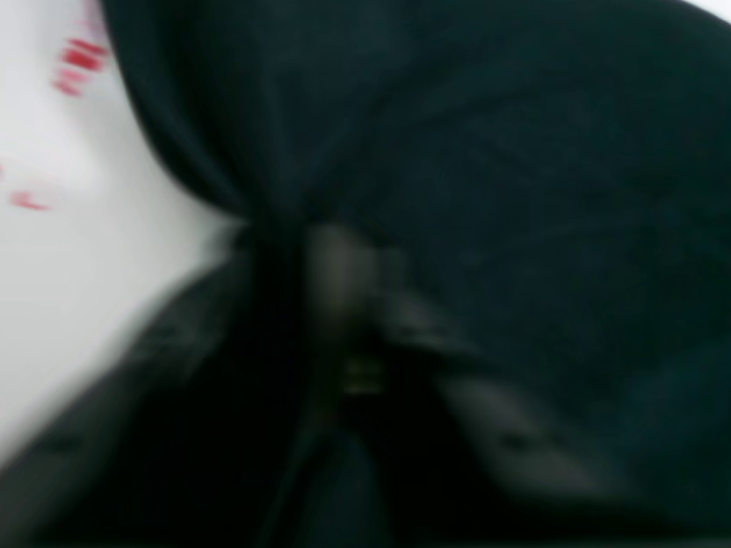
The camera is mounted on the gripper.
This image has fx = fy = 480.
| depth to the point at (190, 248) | 10.7 centimetres. |
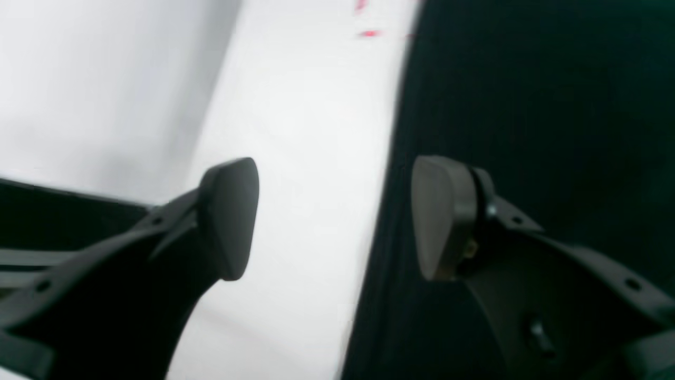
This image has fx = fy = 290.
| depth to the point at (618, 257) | 19.3 centimetres. |
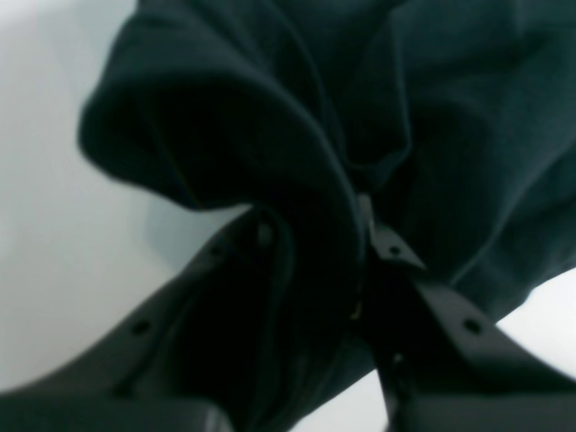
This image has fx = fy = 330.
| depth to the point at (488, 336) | 5.6 centimetres. |
